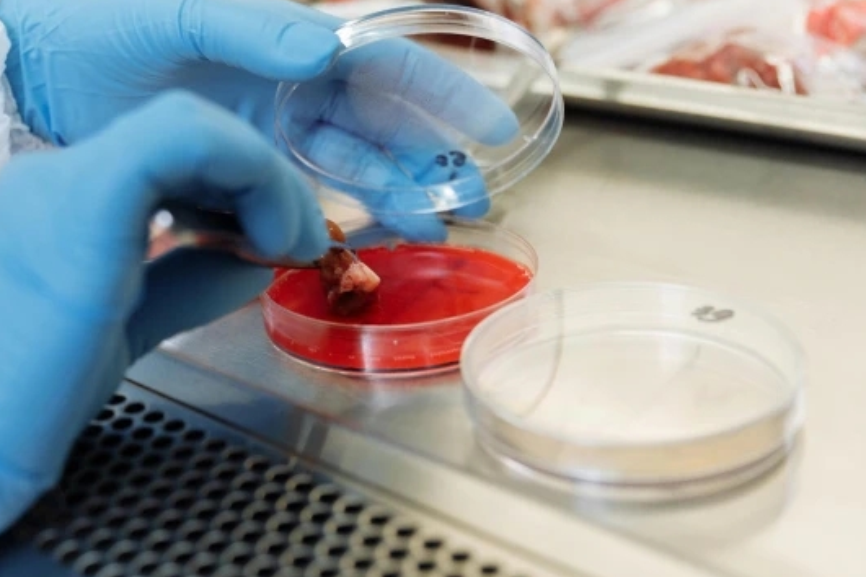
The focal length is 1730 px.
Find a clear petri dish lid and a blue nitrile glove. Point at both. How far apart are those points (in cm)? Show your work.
Clear petri dish lid: pixel (636, 388), depth ≈ 47.4 cm
Blue nitrile glove: pixel (20, 344), depth ≈ 43.3 cm
Difference across the image ≈ 16.3 cm
Depth difference = 47.4 - 43.3 = 4.1 cm
Straight-line distance = sqrt(difference across the image^2 + depth difference^2) = sqrt(16.3^2 + 4.1^2) = 16.8 cm
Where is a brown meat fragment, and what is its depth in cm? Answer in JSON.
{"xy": [346, 277], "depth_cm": 51.0}
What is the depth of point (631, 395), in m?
0.47
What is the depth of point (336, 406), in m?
0.49
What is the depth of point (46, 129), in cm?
61.0
